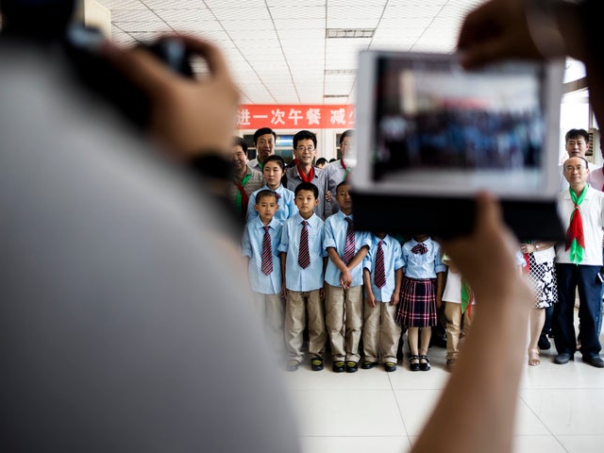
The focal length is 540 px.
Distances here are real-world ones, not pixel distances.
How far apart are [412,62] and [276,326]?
318 cm

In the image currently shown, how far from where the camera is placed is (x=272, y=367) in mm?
276

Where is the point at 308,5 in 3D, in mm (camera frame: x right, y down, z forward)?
(62, -2211, 5347)

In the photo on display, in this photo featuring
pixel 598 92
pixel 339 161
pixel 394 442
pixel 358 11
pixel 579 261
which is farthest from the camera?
pixel 358 11

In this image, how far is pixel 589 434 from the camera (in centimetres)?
263

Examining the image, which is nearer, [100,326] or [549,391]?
[100,326]

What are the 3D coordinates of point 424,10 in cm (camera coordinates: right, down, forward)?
(129, -228, 564)

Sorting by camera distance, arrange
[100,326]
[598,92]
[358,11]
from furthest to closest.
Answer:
[358,11]
[598,92]
[100,326]

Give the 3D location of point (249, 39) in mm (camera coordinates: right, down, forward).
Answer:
(-655, -2345, 6708)

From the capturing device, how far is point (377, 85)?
51 cm

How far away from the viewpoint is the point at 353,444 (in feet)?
8.43

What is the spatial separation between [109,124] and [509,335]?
34 cm

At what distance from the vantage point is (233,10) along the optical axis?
5513 mm

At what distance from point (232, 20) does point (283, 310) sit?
360 cm

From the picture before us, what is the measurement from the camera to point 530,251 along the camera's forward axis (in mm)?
3513

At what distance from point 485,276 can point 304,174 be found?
159 inches

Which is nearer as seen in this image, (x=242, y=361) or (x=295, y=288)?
(x=242, y=361)

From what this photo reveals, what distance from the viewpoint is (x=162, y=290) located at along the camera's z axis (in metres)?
0.25

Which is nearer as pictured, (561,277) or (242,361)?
(242,361)

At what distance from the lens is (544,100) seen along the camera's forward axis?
20.6 inches

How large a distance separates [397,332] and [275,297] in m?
0.86

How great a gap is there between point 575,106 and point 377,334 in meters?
4.08

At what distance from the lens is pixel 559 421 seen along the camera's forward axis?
2782mm
